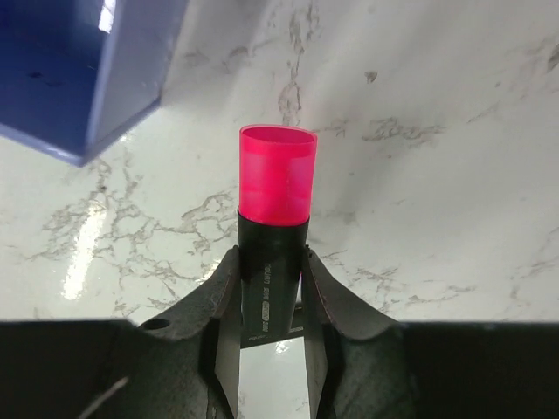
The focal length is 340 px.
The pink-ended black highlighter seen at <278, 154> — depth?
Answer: Approximately 10.7 centimetres.
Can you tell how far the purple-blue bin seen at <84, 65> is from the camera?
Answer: Approximately 15.8 centimetres.
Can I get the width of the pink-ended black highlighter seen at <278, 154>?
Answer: Approximately 2.6 centimetres.
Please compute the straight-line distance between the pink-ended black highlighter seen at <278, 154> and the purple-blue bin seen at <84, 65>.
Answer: Approximately 11.5 centimetres.
